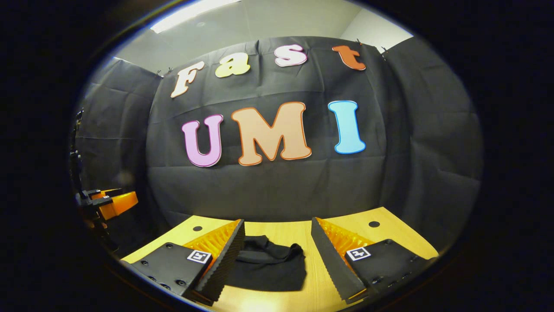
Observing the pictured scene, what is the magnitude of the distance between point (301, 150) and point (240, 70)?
2.141ft

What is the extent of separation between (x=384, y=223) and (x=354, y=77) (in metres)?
0.882

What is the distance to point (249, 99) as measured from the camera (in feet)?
2.103

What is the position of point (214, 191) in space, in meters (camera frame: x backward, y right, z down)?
(-0.713, -0.318, 0.134)

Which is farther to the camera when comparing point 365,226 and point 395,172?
point 395,172

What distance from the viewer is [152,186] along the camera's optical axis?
2.554 ft

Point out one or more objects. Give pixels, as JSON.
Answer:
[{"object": "table", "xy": [390, 234]}]

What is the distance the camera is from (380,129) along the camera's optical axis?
22.47 inches

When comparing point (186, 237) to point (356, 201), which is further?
point (356, 201)

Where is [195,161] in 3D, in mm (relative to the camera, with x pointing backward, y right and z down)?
(-711, -437, -50)

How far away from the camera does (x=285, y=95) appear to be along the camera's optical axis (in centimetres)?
61.8

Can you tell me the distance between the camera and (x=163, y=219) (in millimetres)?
803

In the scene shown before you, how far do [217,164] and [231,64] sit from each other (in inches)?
28.47

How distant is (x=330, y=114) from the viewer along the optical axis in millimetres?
601

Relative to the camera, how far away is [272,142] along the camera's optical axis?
0.638 metres

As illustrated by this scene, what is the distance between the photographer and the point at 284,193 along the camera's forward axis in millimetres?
665

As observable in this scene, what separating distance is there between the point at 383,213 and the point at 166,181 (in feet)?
4.319

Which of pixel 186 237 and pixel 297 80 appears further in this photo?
pixel 297 80
